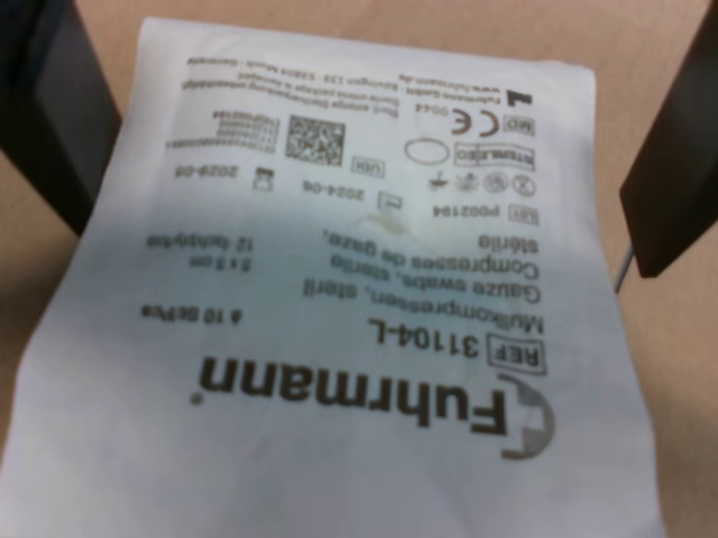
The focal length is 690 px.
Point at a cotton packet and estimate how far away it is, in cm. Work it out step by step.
Location: (337, 302)
Edge pixels: (64, 277), (609, 277)
Apparent size = 609 - 64 = 545 px
Real size ~ 6.9 cm
Distance = focal length * real size / apparent size = 690 * 6.9 / 545 = 8.7 cm
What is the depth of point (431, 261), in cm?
8.9
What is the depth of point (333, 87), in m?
0.104
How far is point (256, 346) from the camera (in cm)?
7.9
